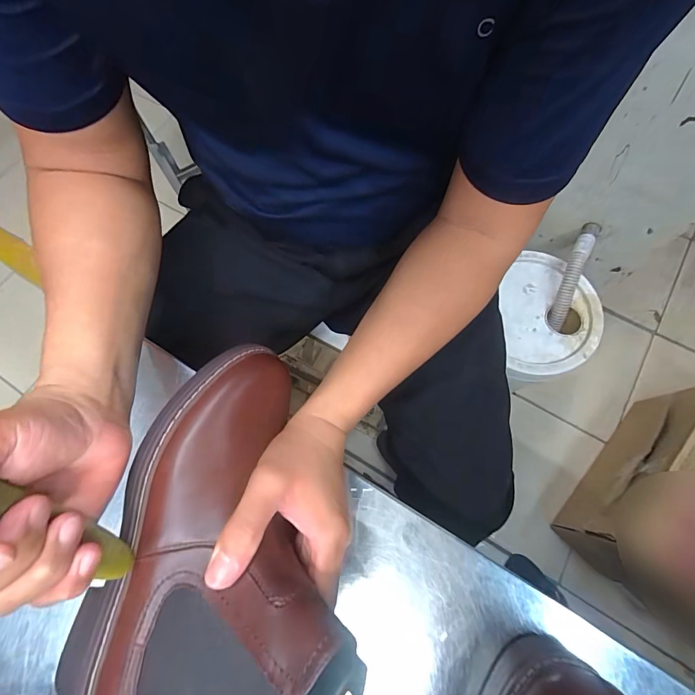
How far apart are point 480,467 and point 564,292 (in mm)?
582

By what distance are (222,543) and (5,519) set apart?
107 mm

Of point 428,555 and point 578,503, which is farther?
point 578,503

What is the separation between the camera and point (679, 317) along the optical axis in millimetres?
1109

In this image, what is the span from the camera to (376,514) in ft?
1.040

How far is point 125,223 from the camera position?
30.9 centimetres

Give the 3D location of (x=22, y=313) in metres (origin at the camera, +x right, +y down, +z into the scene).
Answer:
(-1.130, -0.120, 1.284)

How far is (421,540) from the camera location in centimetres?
31.1

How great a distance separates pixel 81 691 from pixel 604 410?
4.072 ft

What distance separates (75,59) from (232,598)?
35.6cm

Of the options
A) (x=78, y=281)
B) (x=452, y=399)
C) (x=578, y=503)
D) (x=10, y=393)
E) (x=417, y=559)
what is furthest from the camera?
(x=10, y=393)

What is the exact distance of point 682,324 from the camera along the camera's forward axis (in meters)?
1.084

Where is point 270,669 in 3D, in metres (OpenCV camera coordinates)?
(-0.040, 0.170, 0.195)

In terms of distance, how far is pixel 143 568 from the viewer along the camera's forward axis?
0.235 metres

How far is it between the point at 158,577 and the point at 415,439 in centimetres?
26.7

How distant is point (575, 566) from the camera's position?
0.941m

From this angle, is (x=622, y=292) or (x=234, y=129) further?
(x=622, y=292)

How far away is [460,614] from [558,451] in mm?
904

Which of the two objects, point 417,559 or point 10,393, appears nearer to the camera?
point 417,559

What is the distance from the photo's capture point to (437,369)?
41.0 centimetres

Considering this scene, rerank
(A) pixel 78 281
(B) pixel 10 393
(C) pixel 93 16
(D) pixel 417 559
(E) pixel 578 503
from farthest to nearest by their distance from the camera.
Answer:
(B) pixel 10 393, (E) pixel 578 503, (D) pixel 417 559, (A) pixel 78 281, (C) pixel 93 16

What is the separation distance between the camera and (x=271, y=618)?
0.207 metres

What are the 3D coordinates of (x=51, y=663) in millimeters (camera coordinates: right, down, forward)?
(-230, 245, 287)
